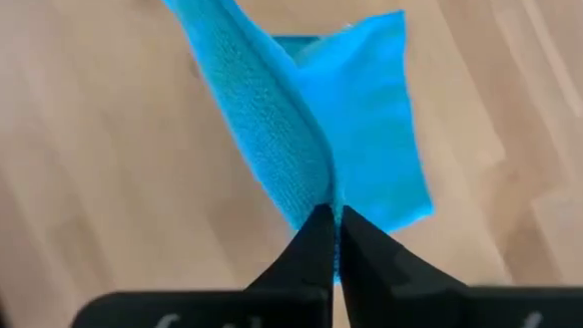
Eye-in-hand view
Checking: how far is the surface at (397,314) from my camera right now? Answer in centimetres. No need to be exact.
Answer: About 5 cm from the camera.
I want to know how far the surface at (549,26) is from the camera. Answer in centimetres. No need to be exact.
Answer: 31 cm, roughly.
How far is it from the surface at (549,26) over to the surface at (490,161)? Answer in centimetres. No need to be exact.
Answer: Best guess: 15 cm.
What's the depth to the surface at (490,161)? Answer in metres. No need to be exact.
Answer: That's 0.30 m.
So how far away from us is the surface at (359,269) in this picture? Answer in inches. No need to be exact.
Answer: 3 in, roughly.
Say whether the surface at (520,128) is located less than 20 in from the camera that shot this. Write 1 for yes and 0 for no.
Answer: 1
